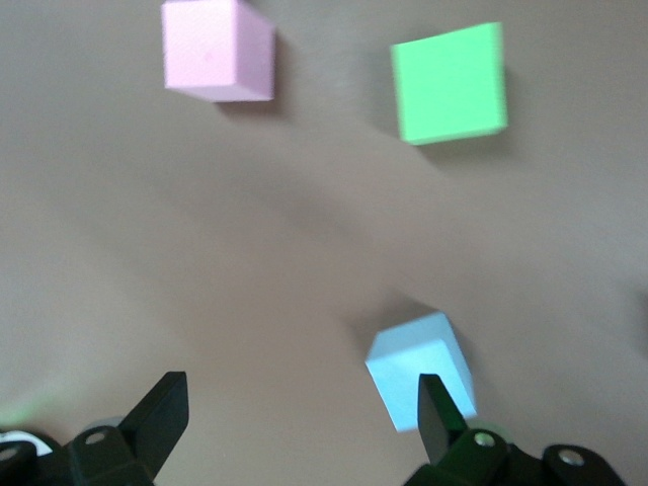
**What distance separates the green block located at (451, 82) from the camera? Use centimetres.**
24.2 centimetres

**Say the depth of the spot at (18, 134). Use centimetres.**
43.3 centimetres

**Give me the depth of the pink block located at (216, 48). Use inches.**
11.2 inches

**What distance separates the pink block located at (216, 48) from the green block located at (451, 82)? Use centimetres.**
16.9 centimetres

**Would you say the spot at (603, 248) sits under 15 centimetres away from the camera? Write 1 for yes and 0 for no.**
0

